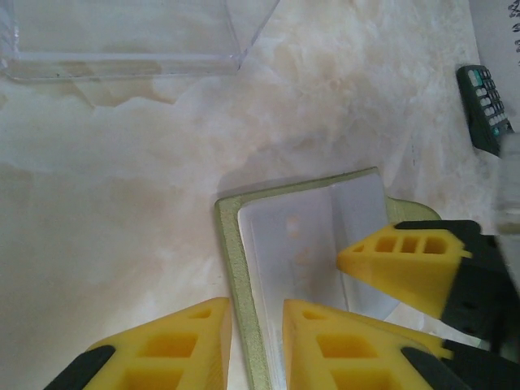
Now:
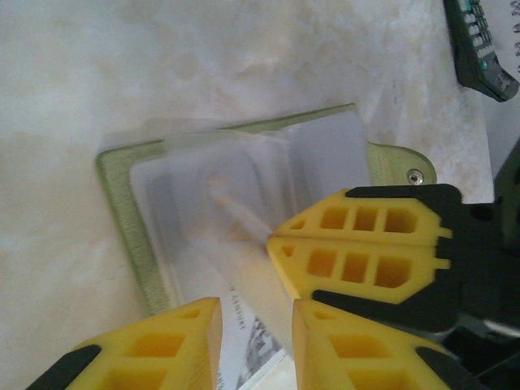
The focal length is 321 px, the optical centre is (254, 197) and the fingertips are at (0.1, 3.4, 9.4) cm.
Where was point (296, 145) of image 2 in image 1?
[336, 199]
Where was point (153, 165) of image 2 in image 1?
[251, 209]
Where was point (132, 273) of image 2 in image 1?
[228, 281]
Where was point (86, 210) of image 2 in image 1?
[206, 236]
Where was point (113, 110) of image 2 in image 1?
[223, 172]
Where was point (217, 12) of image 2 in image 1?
[283, 105]
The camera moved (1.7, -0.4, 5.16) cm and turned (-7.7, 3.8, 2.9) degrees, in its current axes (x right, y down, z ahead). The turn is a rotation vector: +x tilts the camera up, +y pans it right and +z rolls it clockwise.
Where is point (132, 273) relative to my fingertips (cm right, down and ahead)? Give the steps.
Same point in image 1: (228, 281)
Lens distortion: small
Without the rotation = (228, 281) rotated by (7.7, -3.8, -2.9) degrees = (210, 238)
Parallax in x = 210 - 132 = 78 px
Pixels from centre = 210 - 254 = -44 px
Depth = (focal length * move right - pixels from centre * move ahead) / parallax = (321 * 1.7 - (-44) * 5.16) / 78 = (545.7 - (-227.04)) / 78 = 772.74 / 78 = 9.9 cm
Right of the camera = (x - centre x) * depth / focal length = (132 - 254) * 9.9 / 321 = -3.8 cm
Down from the camera = (y - centre y) * depth / focal length = (273 - 197) * 9.9 / 321 = 2.3 cm
From the fingertips = (right, down, depth) - fingertips = (-3.8, 2.3, 9.9) - (0.1, 3.4, 9.4) = (-3.9, -1.1, 0.5) cm
Would the fingertips close on that exact spot? maybe
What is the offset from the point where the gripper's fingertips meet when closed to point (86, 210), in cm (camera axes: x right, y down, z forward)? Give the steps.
Same point in image 1: (206, 236)
Lens distortion: small
Without the rotation = (206, 236) rotated by (7.7, -3.8, -2.9) degrees = (185, 196)
Parallax in x = 185 - 86 = 99 px
Pixels from centre = 185 - 254 = -69 px
Depth = (focal length * move right - pixels from centre * move ahead) / parallax = (321 * 1.7 - (-69) * 5.16) / 99 = (545.7 - (-356.04)) / 99 = 901.74 / 99 = 9.1 cm
Right of the camera = (x - centre x) * depth / focal length = (86 - 254) * 9.1 / 321 = -4.8 cm
Down from the camera = (y - centre y) * depth / focal length = (210 - 197) * 9.1 / 321 = 0.4 cm
From the fingertips = (right, down, depth) - fingertips = (-4.8, 0.4, 9.1) - (0.1, 3.4, 9.4) = (-4.9, -3.0, -0.3) cm
Would the fingertips close on that exact spot? no
